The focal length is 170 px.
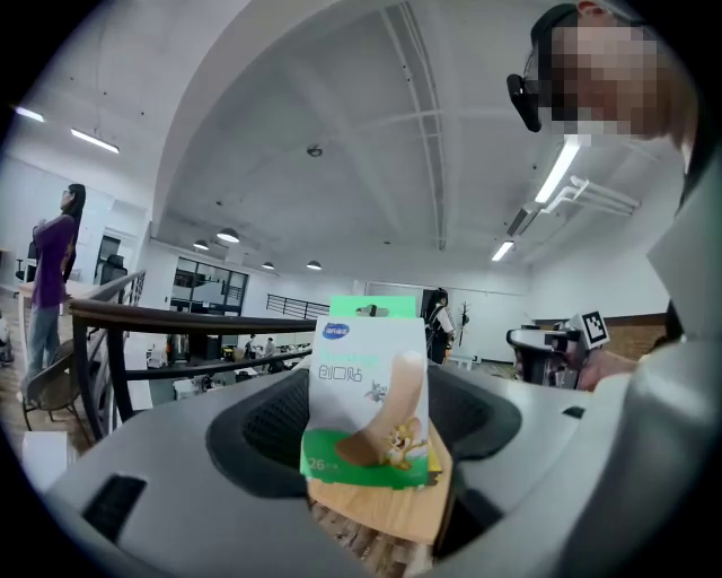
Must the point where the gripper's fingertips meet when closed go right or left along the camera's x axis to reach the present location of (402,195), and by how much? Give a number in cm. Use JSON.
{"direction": "right", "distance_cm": 78.7}

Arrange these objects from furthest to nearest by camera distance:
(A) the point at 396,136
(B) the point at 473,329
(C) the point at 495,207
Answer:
(B) the point at 473,329
(C) the point at 495,207
(A) the point at 396,136

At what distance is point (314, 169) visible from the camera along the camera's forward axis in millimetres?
2800

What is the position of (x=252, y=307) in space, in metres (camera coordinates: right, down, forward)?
(-4.946, 0.908, 6.686)

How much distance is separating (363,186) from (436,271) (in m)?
3.533

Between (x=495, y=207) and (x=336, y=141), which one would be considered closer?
(x=336, y=141)

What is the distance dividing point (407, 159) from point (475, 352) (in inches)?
206.92

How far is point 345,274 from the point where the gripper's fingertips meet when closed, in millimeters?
6472

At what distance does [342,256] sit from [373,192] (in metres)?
3.586

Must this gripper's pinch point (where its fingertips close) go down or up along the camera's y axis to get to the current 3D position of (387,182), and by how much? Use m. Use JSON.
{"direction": "up", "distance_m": 2.074}

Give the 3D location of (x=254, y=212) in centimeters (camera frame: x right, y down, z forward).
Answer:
(-328.9, -222.7, 433.9)

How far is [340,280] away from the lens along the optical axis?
6.580m

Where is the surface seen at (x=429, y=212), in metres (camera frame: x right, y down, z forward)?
(1.531, -1.758, 3.692)

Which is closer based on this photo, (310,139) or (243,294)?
(310,139)

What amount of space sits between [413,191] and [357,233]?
8.458 feet

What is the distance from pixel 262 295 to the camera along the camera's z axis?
7.002m

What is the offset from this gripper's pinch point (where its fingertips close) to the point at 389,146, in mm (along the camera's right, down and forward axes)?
(378, -2201, 2030)

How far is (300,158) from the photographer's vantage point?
8.216ft

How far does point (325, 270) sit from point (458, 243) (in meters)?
4.963

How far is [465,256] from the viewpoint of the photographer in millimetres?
4980

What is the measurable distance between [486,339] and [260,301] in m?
8.796

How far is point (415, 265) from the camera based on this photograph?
5.619 metres

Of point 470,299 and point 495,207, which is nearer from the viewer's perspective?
point 495,207

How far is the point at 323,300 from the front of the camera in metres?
6.648

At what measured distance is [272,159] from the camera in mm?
2485

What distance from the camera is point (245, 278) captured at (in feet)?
21.779

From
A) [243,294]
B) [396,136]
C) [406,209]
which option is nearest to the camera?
[396,136]
